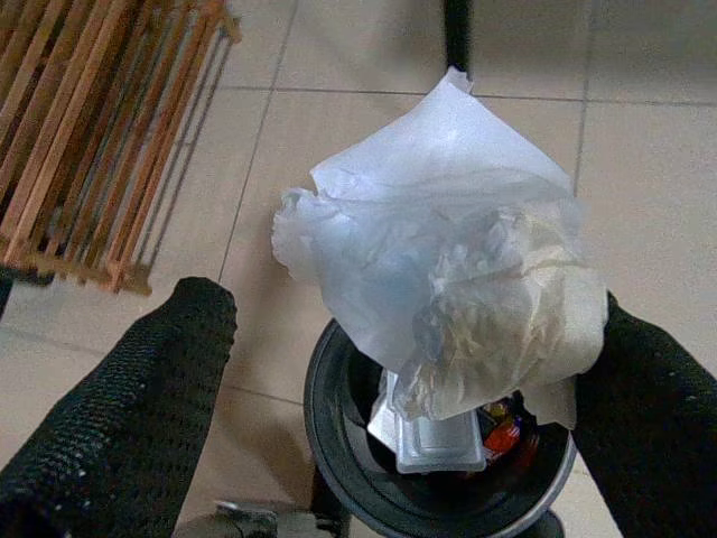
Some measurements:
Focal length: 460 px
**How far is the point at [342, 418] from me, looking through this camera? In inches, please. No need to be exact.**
20 in

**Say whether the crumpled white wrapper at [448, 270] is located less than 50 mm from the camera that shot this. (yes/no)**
no

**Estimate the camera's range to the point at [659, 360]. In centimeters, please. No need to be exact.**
7 cm

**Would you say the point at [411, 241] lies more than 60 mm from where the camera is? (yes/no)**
yes

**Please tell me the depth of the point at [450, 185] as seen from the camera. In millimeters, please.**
103 mm

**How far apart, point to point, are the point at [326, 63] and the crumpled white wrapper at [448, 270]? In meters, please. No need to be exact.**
0.85 m

